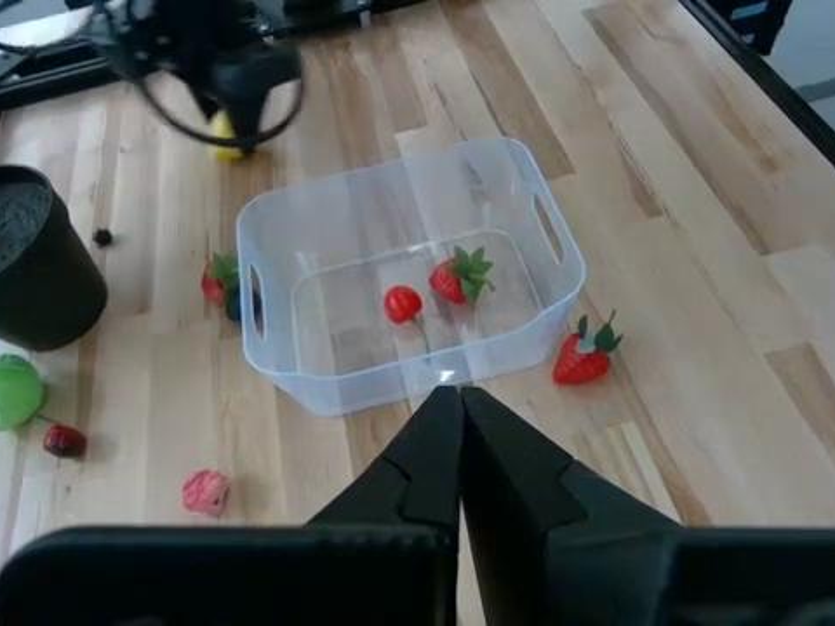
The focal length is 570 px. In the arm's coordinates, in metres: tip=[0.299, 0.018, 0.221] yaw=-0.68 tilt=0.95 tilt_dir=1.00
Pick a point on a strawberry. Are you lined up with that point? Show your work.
Strawberry: pixel (587, 353)
Spot straight below the gripper: (501, 594)
Offset right in the image ≈ 0.064 m
Offset up in the image ≈ 0.131 m
Image right, in the arm's axes = (cos(yaw), sin(yaw)) = (cos(-0.68), sin(-0.68)) = (0.778, -0.629)
Image up, in the arm's axes = (-sin(yaw), cos(yaw)) = (0.629, 0.778)
Move = offset right · image right + offset up · image up = 0.064 · (0.778, -0.629) + 0.131 · (0.629, 0.778) = (0.132, 0.062) m
New position = tip + move = (0.299, 0.018) + (0.132, 0.062) = (0.431, 0.080) m
Length of the move = √(0.132² + 0.062²) = 0.146 m
Lined up (within 0.02 m)? 0.146 ≥ 0.02, so no
